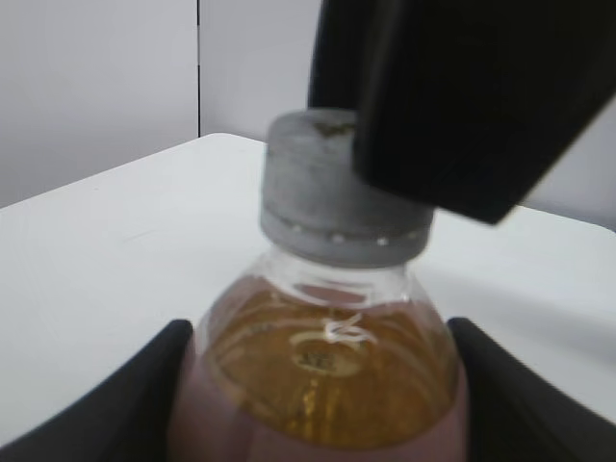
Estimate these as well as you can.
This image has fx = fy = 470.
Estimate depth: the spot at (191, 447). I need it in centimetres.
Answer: ~8.7 cm
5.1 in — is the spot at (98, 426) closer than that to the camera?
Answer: yes
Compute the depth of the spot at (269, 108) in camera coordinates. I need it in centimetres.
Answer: ~63.5 cm
